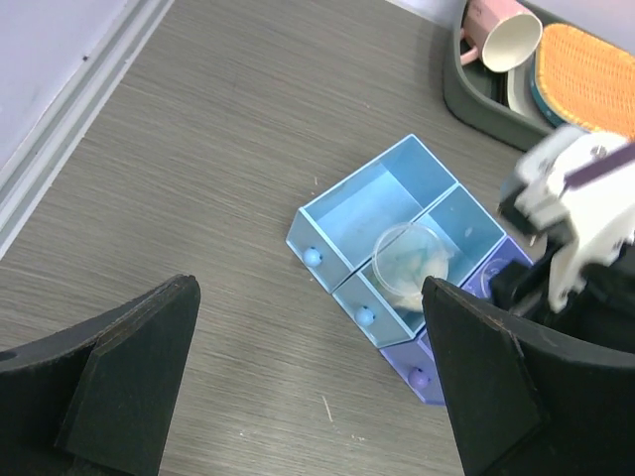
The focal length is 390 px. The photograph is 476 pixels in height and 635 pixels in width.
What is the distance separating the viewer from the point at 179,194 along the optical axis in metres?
0.40

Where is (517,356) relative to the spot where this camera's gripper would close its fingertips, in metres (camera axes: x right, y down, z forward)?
(0.046, 0.007, -0.067)

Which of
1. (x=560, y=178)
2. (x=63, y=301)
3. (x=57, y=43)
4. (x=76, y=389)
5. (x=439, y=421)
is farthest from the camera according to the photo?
(x=57, y=43)

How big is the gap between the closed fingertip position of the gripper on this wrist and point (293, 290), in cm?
24.8

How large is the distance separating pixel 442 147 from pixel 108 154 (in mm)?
404

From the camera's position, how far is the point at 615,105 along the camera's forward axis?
56.2 cm

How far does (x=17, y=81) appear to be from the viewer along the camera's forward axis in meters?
0.38

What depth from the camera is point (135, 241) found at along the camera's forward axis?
369 millimetres

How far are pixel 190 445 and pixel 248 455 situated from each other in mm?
50

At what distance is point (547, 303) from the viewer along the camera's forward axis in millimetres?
194

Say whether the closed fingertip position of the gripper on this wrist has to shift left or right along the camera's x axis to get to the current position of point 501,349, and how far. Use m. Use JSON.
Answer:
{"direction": "right", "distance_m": 0.046}

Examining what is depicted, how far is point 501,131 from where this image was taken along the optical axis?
1.753 feet

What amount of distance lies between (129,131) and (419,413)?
1.363 feet

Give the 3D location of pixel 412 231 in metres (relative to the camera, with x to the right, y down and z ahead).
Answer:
(0.082, -0.007, 0.342)

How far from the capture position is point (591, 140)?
16.8 centimetres

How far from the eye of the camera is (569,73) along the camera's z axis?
56.4 cm

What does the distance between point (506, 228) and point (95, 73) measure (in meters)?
0.55

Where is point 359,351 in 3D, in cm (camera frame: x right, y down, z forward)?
(4.1, 11.2, 38.9)

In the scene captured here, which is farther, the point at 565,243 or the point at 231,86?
the point at 231,86

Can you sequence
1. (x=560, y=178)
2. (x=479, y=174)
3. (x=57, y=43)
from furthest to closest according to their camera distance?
(x=479, y=174), (x=57, y=43), (x=560, y=178)

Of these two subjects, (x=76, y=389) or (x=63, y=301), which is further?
(x=63, y=301)

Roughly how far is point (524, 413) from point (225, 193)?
372mm

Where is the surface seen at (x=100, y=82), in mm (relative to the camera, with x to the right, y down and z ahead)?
(-246, -177, 435)

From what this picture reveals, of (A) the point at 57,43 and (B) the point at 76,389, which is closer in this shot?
(B) the point at 76,389

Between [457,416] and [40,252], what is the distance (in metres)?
0.37

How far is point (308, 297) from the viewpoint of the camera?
15.57 inches

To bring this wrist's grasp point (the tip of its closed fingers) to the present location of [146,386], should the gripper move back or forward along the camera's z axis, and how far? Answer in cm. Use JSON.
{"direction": "back", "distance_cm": 4.5}
